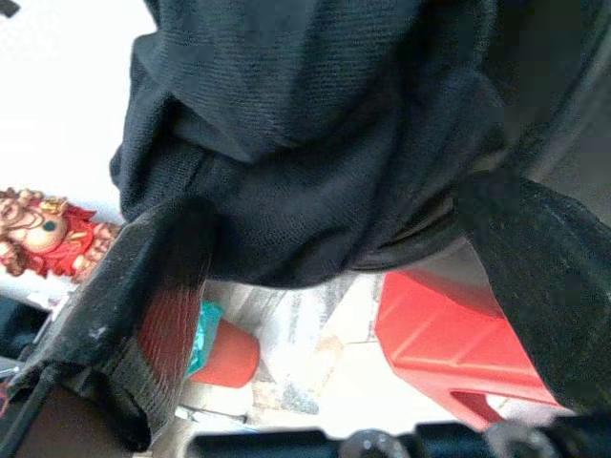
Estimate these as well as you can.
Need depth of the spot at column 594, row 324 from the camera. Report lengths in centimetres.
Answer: 6.0
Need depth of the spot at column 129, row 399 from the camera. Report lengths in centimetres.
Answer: 6.1
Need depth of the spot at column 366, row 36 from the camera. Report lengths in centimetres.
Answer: 7.6
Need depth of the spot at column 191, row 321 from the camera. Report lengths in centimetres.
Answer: 7.7
